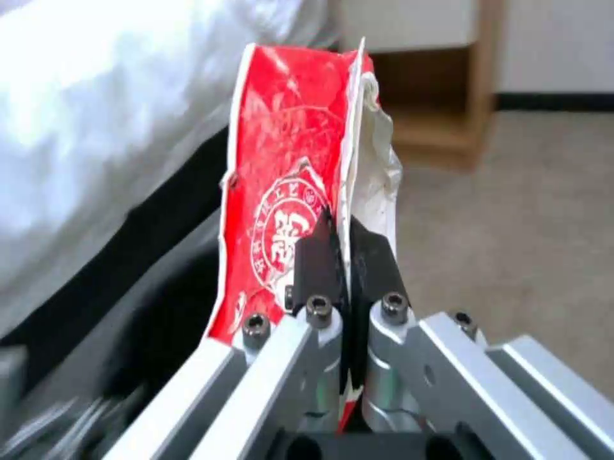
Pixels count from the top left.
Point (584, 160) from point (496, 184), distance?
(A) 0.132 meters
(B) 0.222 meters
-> (B)
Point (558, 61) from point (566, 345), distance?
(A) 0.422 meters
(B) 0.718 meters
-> (B)
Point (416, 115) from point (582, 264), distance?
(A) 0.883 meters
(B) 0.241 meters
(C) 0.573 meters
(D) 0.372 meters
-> (C)
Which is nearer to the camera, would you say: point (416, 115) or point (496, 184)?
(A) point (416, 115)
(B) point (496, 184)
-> (B)
